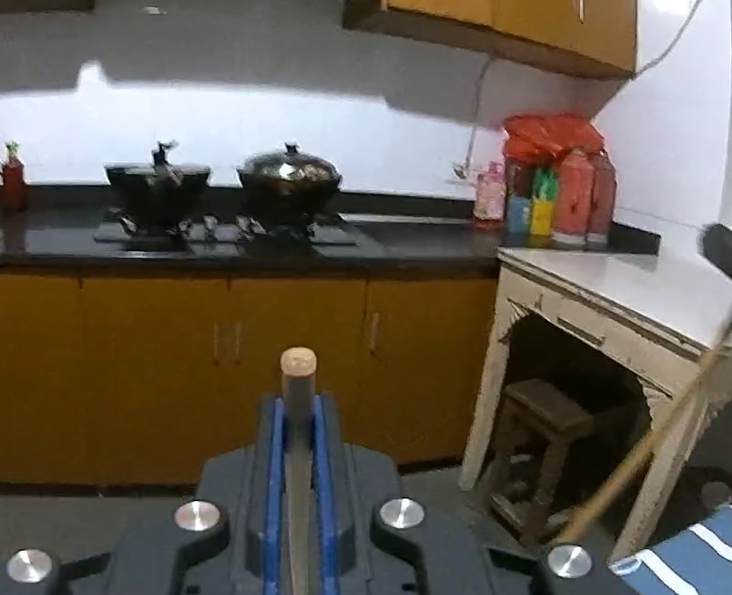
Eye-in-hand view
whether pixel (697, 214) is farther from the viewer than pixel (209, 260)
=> Yes.
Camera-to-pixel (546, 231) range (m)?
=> 2.0 meters.
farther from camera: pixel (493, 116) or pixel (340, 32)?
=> Pixel (493, 116).
